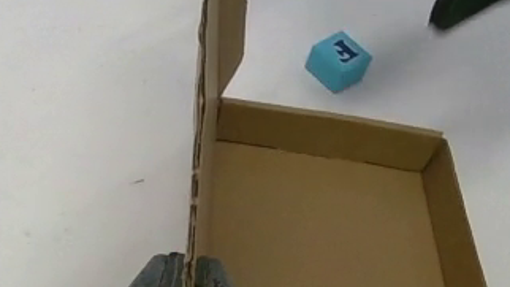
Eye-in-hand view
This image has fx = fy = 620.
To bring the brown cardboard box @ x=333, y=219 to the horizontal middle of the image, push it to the left.
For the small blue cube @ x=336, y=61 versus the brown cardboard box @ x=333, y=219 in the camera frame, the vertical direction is up.
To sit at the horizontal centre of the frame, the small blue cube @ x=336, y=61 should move left.
